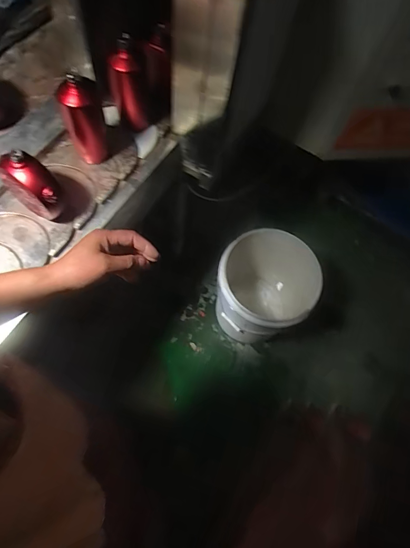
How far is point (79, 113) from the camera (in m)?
0.74
